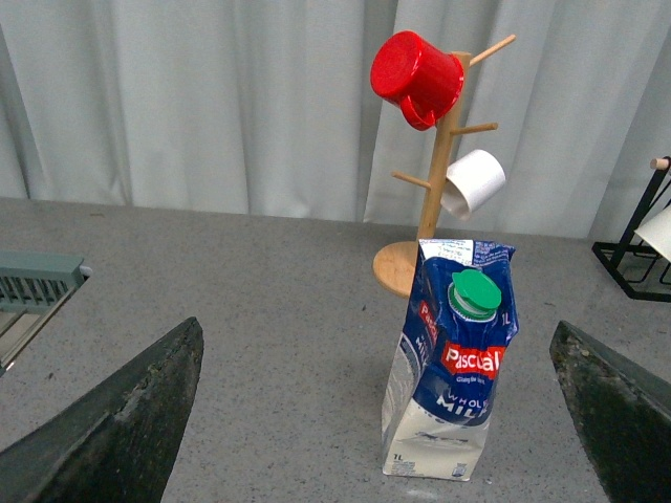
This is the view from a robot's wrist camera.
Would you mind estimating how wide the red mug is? 93 millimeters.
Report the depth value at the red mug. 391 millimeters.
